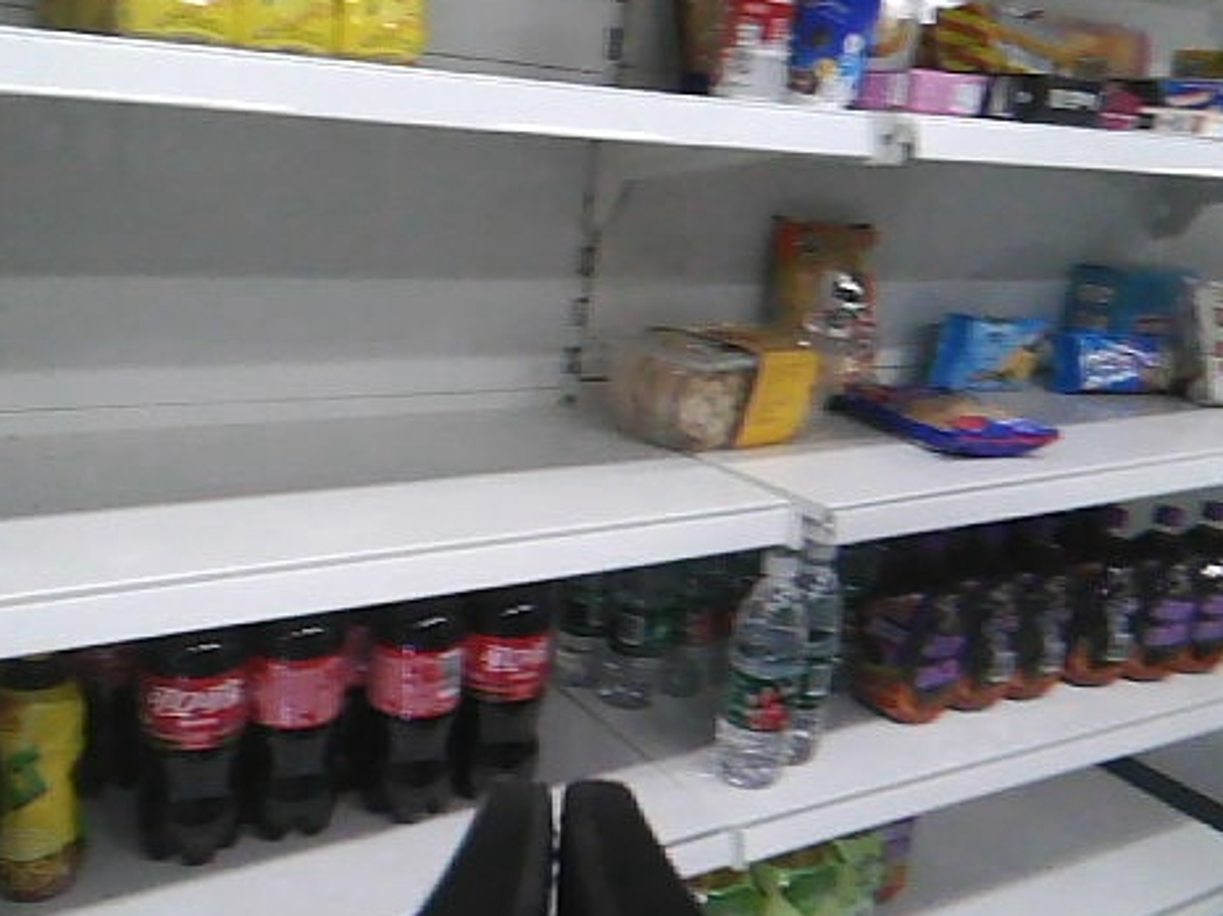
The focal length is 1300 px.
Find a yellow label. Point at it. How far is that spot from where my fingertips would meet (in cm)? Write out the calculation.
Where the fingertips would meet: pixel (559, 875), depth ≈ 12.0 cm
Yellow label: pixel (301, 27), depth ≈ 78.0 cm
Forward = object depth - fingertip depth = 78.0 - 12.0 = 66.0 cm
Right of the fingertips ≈ -15.3 cm
Down from the fingertips ≈ -34.0 cm
Straight-line distance = sqrt(forward^2 + right^2 + down^2) = sqrt(66.0^2 + (-15.3)^2 + (-34.0)^2) = 75.8 cm
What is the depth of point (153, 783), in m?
0.97
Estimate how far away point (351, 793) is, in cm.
109.9
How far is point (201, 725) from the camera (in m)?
0.96
